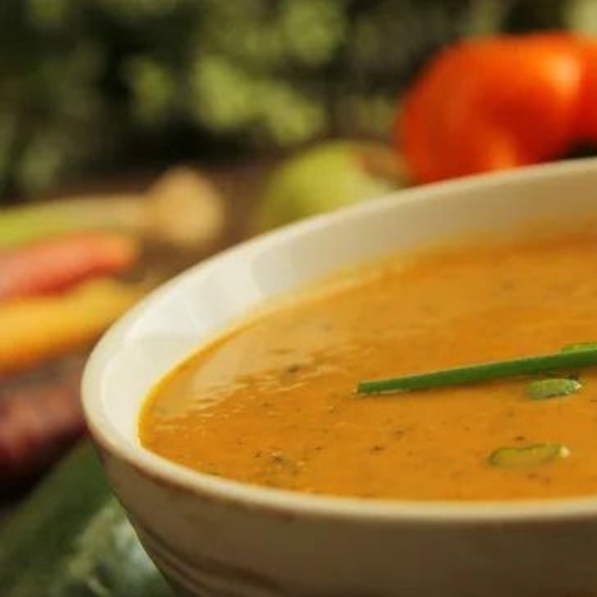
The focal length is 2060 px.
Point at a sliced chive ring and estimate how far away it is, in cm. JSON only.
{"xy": [527, 455], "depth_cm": 28.9}
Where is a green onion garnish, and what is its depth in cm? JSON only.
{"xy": [586, 358], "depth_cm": 31.0}
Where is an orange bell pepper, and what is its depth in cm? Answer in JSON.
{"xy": [548, 102], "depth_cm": 54.3}
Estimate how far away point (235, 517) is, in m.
0.268
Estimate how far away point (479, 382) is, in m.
0.314
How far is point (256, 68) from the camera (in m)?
0.669
